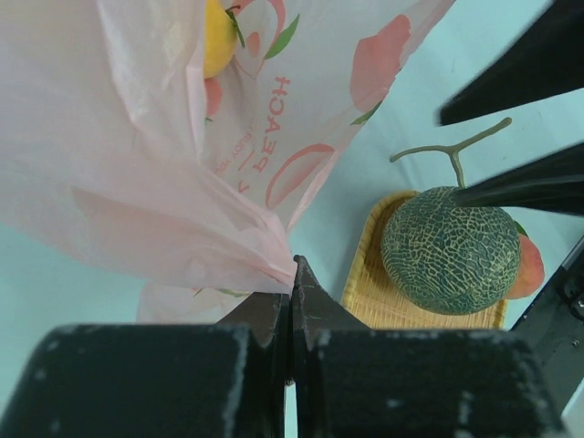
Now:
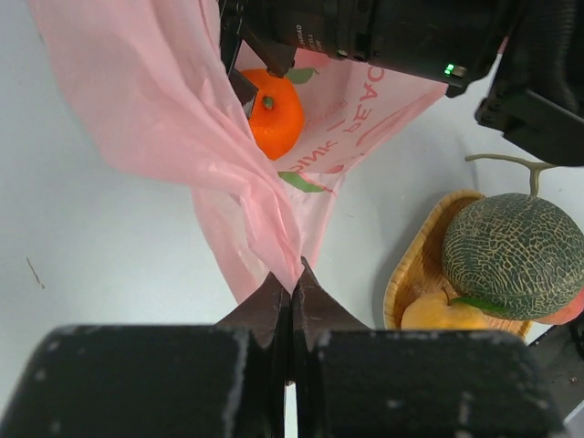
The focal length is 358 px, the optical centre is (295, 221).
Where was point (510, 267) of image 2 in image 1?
[436, 273]
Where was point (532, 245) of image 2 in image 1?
[448, 246]
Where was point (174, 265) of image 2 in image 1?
hidden
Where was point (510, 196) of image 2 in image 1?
[424, 197]
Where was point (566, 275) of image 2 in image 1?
[491, 264]
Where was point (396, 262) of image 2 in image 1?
[346, 285]
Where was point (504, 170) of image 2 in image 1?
[435, 156]
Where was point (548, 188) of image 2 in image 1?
[490, 156]
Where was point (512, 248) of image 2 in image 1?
[431, 254]
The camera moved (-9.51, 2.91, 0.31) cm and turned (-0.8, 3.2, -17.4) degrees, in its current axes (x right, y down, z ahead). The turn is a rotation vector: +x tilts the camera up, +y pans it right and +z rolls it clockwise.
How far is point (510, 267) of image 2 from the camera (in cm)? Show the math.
In image 1: (436, 273)
Lens distortion: small
Corrected for the turn = (436, 273) rotated by (0.8, -3.2, 17.4) degrees = (393, 303)
Disparity in x = 393 - 510 = -117 px
Pixels from centre = 393 - 295 = 98 px
Depth = (focal length * move right - pixels from centre * move ahead) / disparity = (358 * (-9.51) - 98 * 0.31) / (-117) = (-3404.58 - 30.38) / (-117) = -3434.96 / (-117) = 29.4 cm
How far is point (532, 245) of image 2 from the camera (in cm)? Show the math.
In image 1: (448, 246)
Lens distortion: small
Corrected for the turn = (448, 246) rotated by (0.8, -3.2, 17.4) degrees = (412, 281)
Disparity in x = 412 - 532 = -120 px
Pixels from centre = 412 - 295 = 117 px
Depth = (focal length * move right - pixels from centre * move ahead) / disparity = (358 * (-9.51) - 117 * 0.31) / (-120) = (-3404.58 - 36.27) / (-120) = -3440.85 / (-120) = 28.7 cm
